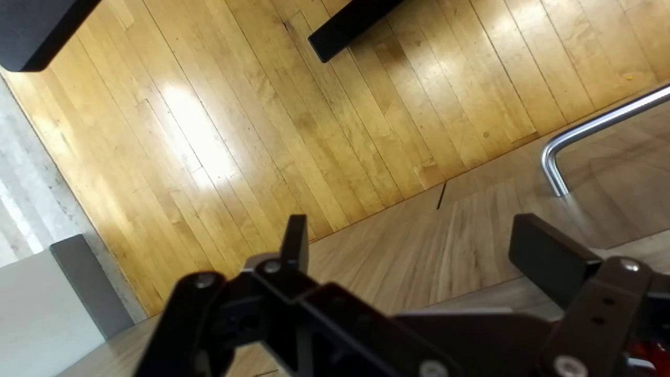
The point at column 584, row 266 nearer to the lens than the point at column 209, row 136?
yes
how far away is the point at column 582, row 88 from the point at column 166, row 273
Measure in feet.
5.0 feet or so.
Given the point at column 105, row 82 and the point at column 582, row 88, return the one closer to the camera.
The point at column 582, row 88 is nearer the lens.
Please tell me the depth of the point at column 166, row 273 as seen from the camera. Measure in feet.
Approximately 5.0 feet.
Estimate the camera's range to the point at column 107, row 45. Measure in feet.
It's about 4.4 feet away.
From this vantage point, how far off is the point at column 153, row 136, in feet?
Around 4.5 feet.
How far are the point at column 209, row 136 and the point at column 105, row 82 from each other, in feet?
Estimated: 1.5 feet.
